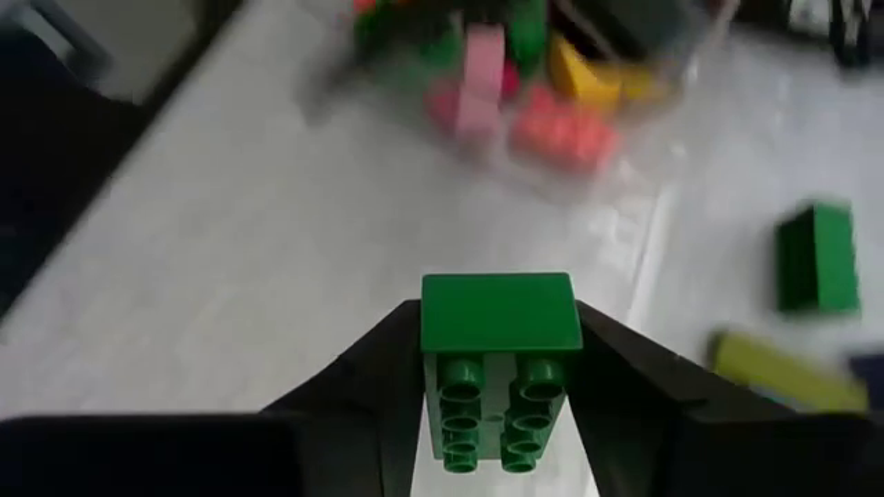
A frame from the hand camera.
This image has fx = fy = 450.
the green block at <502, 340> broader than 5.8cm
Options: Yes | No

No

